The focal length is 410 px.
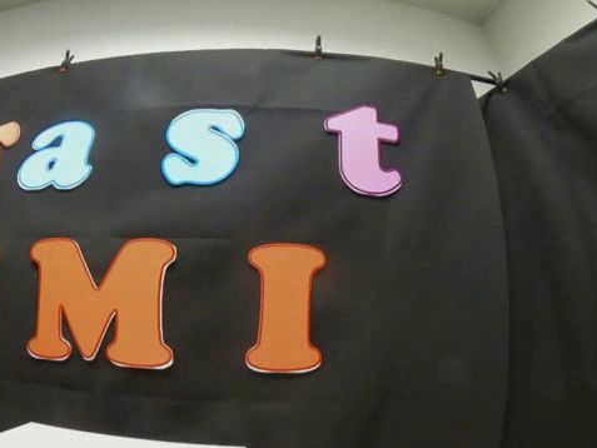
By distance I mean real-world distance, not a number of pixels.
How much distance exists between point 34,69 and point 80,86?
275 mm

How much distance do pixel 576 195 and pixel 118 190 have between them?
1.059 metres

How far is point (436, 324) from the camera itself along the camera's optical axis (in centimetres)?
82.9

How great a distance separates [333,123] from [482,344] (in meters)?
0.707

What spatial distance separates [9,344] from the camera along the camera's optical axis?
28.01 inches

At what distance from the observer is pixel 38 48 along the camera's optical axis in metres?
1.045

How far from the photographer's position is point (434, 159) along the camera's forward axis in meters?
0.987

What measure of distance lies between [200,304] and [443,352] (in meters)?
0.547

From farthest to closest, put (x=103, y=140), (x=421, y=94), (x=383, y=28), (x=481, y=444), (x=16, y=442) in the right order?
(x=383, y=28), (x=421, y=94), (x=103, y=140), (x=481, y=444), (x=16, y=442)

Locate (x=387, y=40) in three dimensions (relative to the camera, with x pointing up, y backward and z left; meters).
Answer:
(0.741, -1.245, -0.301)

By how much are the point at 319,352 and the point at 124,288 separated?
1.451 feet

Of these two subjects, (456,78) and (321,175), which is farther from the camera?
(456,78)

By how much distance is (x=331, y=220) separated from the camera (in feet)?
2.912

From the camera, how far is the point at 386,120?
1.016 m

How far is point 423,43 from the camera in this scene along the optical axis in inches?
50.24

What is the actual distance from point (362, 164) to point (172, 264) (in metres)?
0.512

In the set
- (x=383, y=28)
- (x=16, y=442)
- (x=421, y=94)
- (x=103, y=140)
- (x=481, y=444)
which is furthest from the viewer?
(x=383, y=28)

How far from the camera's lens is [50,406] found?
0.676 metres

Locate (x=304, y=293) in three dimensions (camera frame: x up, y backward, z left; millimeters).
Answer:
(-164, -822, -13)

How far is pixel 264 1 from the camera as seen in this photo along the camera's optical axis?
1275 millimetres

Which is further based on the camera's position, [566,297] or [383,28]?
[383,28]

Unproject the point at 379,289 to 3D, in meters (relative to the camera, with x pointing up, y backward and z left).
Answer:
(-0.158, -0.844, -0.178)

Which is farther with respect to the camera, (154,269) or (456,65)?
(456,65)
